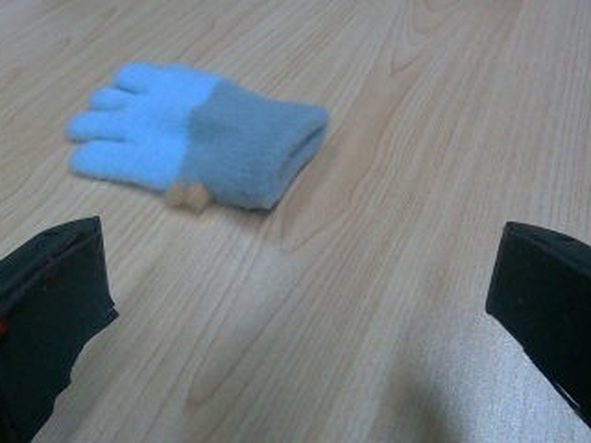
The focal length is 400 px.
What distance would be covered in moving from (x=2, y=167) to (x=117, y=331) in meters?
0.119

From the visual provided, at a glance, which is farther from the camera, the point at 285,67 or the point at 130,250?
the point at 285,67

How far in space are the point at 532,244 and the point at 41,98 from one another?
251 mm

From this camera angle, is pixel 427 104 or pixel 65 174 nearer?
pixel 65 174

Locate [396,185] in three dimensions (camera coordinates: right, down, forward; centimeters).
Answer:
(4.0, -1.4, 16.6)

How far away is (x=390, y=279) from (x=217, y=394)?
6.7cm

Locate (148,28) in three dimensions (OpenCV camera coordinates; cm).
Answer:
(-10.2, -13.4, 27.0)

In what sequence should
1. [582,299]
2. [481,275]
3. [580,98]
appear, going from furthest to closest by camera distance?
[580,98] → [481,275] → [582,299]

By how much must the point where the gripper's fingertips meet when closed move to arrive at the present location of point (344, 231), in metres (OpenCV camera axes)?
(0.018, -0.004, 0.038)

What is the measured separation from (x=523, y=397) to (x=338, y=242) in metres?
0.070

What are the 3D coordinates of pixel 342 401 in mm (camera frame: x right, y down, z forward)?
(13, 50, 113)

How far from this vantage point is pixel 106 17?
0.941 feet

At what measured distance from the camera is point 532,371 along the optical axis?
0.118m

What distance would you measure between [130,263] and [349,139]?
108mm

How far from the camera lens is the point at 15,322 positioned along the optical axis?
57mm

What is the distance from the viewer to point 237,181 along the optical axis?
0.152 metres

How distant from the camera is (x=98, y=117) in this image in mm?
193

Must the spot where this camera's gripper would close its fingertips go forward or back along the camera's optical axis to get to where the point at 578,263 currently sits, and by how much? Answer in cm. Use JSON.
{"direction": "back", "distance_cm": 4.0}

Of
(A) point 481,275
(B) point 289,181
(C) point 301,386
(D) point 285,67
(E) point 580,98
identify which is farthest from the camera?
(D) point 285,67

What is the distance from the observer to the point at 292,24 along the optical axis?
0.259m

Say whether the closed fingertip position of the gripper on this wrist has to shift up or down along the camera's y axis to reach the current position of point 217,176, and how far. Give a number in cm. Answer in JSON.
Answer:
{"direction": "up", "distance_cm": 2.5}

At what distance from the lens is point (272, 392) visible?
11.5 centimetres

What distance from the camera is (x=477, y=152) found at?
0.176 metres

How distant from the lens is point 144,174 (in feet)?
0.547

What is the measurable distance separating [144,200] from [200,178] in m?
0.028

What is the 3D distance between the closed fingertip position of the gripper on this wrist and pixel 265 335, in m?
0.032
